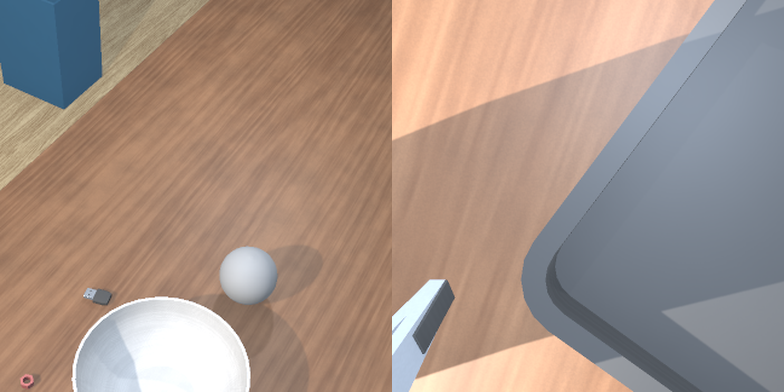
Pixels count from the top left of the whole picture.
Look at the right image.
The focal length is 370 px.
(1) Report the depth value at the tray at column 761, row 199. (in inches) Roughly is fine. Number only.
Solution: 5
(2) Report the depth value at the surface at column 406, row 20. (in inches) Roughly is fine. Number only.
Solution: 5
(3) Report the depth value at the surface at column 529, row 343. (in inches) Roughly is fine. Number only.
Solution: 6
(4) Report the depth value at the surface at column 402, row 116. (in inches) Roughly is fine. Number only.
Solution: 5
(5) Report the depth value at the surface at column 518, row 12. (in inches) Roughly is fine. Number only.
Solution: 5
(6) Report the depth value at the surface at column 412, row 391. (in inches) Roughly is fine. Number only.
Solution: 6
